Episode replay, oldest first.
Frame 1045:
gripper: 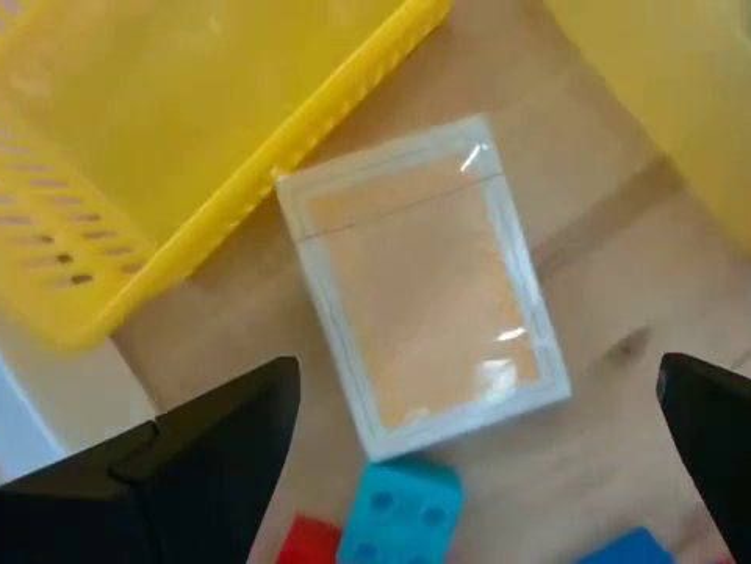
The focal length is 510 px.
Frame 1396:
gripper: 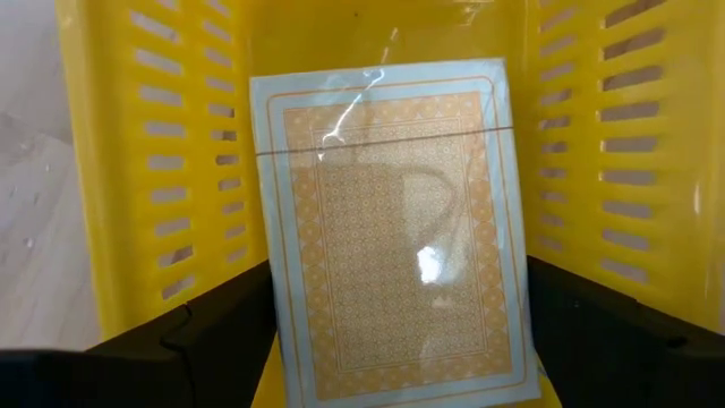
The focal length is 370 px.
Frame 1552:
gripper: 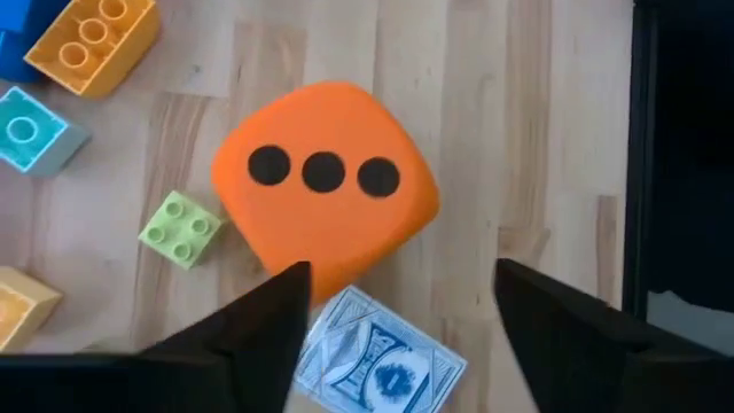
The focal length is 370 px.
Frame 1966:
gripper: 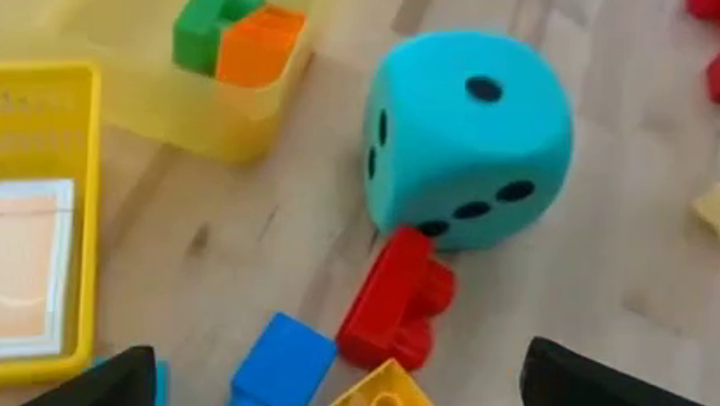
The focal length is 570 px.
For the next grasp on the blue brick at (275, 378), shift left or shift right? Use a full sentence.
With the gripper as reference, the blue brick at (275, 378) sits to the left.
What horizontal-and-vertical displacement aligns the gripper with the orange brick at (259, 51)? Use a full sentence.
Lining up the fingers on the orange brick at (259, 51) means moving them 25 mm left and 61 mm up.
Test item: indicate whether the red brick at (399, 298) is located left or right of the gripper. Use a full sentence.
With the gripper as reference, the red brick at (399, 298) sits to the right.
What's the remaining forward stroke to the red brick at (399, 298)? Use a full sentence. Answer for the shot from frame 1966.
In the gripper's forward direction, the gap from the tips to the red brick at (399, 298) measures 139 mm.
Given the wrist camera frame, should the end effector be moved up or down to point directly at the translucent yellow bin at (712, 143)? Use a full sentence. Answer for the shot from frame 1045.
To be aimed dead at the translucent yellow bin at (712, 143), I should move in my camera view up.
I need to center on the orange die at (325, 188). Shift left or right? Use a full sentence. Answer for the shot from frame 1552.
In the photo, the orange die at (325, 188) is found to the left of the gripper.
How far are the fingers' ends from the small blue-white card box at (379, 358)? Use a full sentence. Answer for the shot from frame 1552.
The gap from the gripper tips to the small blue-white card box at (379, 358) is around 132 mm.
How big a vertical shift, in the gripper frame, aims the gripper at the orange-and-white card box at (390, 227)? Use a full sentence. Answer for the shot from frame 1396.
The TCP, moving up or down in the tool frame to center on the orange-and-white card box at (390, 227), needs to go 20 mm up.
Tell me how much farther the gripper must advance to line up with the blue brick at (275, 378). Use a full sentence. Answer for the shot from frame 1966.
Along the tool axis, the blue brick at (275, 378) sits beyond the tool tip by 107 mm.
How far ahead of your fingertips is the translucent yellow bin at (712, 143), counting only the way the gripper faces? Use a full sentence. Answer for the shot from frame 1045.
The forward distance from the fingertips along the tool axis to the translucent yellow bin at (712, 143) is 57 mm.
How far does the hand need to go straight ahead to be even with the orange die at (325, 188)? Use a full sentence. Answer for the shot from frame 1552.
Only counting the approach direction, the orange die at (325, 188) is forward of the fingertip plane by 42 mm.
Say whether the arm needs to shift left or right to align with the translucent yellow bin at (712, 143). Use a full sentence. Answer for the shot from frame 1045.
For alignment with the translucent yellow bin at (712, 143), the direction of travel is right.
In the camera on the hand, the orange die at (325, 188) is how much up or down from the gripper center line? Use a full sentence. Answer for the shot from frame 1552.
Looking through the wrist camera, the vertical separation between the gripper's forward line and the orange die at (325, 188) is 14 mm up.
